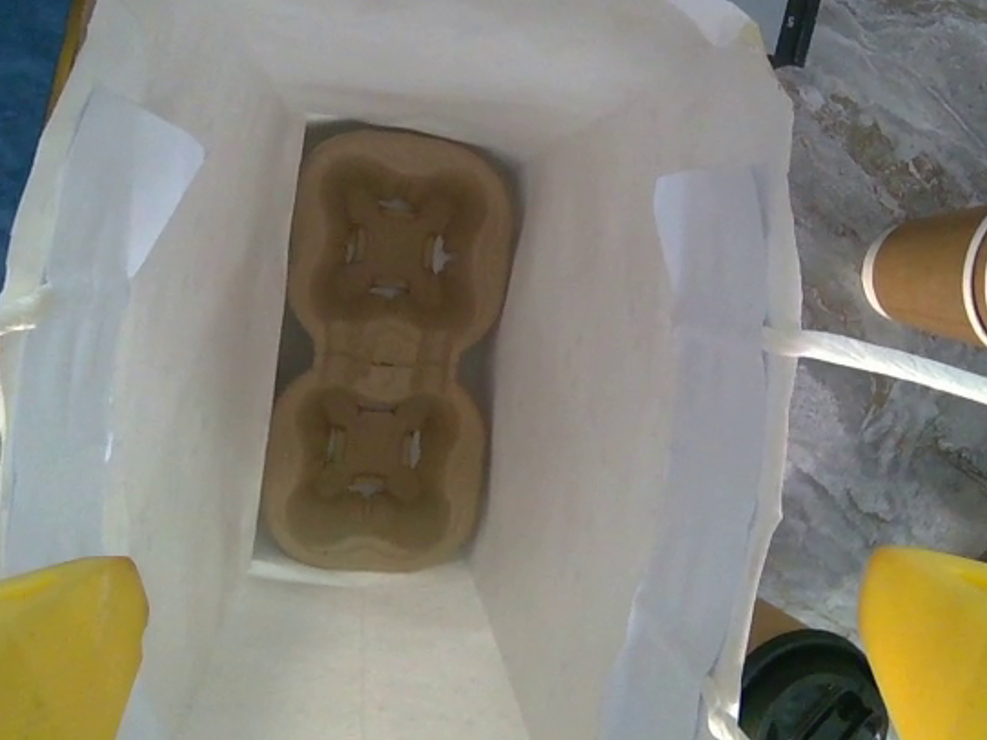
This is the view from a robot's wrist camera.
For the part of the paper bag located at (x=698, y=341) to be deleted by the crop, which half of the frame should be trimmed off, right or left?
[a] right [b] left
a

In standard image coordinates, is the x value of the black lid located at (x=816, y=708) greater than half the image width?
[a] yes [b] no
a

